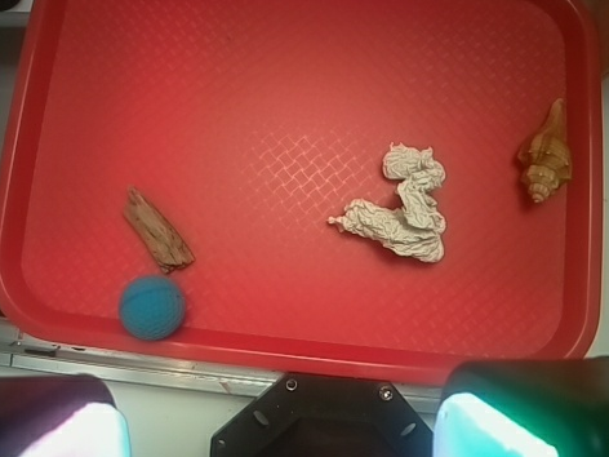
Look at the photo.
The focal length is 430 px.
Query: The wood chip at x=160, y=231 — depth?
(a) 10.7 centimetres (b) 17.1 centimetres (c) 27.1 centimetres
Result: c
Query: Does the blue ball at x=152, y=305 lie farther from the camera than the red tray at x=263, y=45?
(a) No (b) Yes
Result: a
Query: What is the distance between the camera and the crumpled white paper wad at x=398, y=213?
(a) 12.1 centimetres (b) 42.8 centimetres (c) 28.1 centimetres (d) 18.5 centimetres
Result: c
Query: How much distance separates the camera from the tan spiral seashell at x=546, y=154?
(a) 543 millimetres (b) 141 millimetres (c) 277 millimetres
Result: c
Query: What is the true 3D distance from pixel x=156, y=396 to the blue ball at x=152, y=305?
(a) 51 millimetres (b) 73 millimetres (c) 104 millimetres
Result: b
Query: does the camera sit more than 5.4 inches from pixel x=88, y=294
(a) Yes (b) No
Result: a
